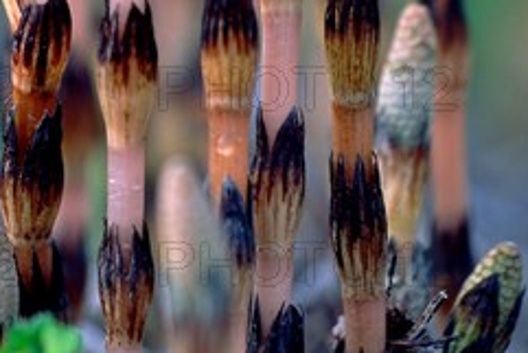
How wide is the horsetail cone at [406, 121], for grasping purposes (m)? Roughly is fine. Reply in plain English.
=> The real width of the horsetail cone at [406, 121] is roughly 0.01 m.
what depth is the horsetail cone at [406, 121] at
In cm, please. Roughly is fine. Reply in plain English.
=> The horsetail cone at [406, 121] sits 46 cm from the camera.
